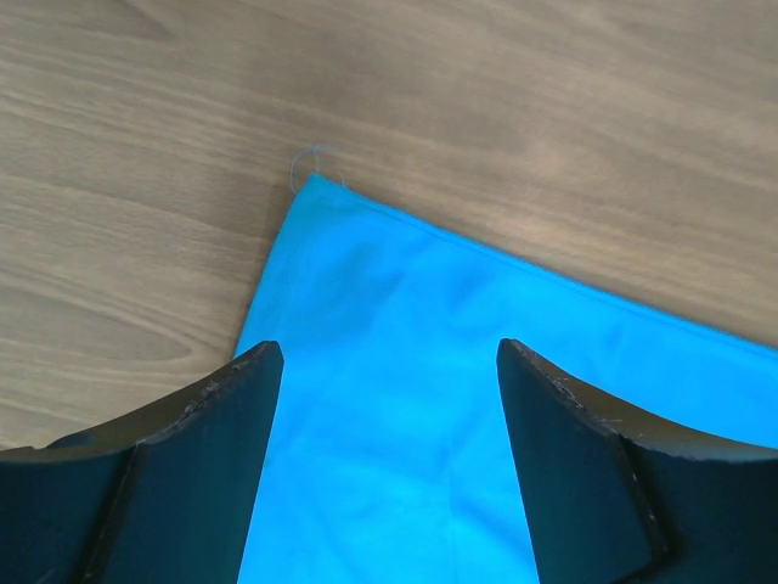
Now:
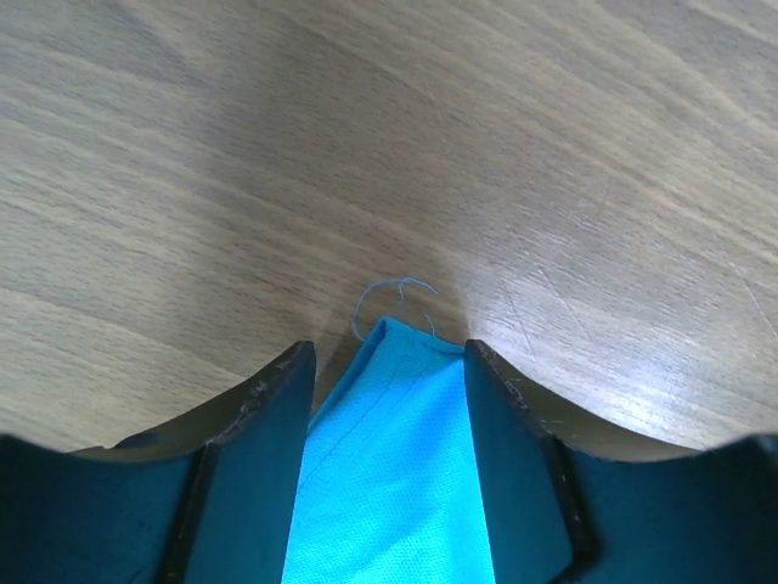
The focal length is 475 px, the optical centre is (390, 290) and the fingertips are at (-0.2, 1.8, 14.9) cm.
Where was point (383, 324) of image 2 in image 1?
[311, 179]
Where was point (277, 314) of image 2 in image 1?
[235, 177]
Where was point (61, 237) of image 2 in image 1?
[92, 145]
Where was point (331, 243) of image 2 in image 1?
[264, 124]
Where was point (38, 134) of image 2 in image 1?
[78, 81]
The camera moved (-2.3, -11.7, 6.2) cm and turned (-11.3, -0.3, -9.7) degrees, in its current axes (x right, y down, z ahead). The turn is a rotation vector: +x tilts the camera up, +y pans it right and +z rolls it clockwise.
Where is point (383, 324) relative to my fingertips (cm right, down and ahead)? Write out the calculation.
Same point in image 1: (311, 179)
Lens distortion: small
With the camera's turn undone = (311, 179) rotated by (11.3, 0.3, 9.7) degrees = (337, 62)
Parallax in y = 62 − 324 = -262 px
Pixels from centre = 62 − 290 = -228 px
Depth = (focal length × move down − pixels from centre × move ahead) / parallax = (475 × (-11.7) − (-228) × 6.2) / (-262) = (-5557.5 − (-1413.6)) / (-262) = -4143.9 / (-262) = 15.8 cm
Right of the camera = (x − centre x) × depth / focal length = (383 − 390) × 15.8 / 475 = -0.2 cm
Down from the camera = (y − centre y) × depth / focal length = (324 − 290) × 15.8 / 475 = 1.1 cm
From the fingertips = (right, down, depth) − fingertips = (-0.2, 1.1, 15.8) − (-0.2, 1.8, 14.9) = (0.0, -0.7, 0.9) cm
Between the fingers? maybe
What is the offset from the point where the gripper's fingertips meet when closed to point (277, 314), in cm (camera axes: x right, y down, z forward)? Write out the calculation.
Same point in image 1: (235, 177)
Lens distortion: small
With the camera's turn undone = (235, 177) rotated by (11.3, 0.3, 9.7) degrees = (257, 45)
Parallax in y = 45 − 314 = -269 px
Pixels from centre = 45 − 290 = -245 px
Depth = (focal length × move down − pixels from centre × move ahead) / parallax = (475 × (-11.7) − (-245) × 6.2) / (-269) = (-5557.5 − (-1519)) / (-269) = -4038.5 / (-269) = 15.0 cm
Right of the camera = (x − centre x) × depth / focal length = (277 − 390) × 15.0 / 475 = -3.6 cm
Down from the camera = (y − centre y) × depth / focal length = (314 − 290) × 15.0 / 475 = 0.8 cm
From the fingertips = (right, down, depth) − fingertips = (-3.6, 0.8, 15.0) − (-0.2, 1.8, 14.9) = (-3.4, -1.0, 0.1) cm
Between the fingers? maybe
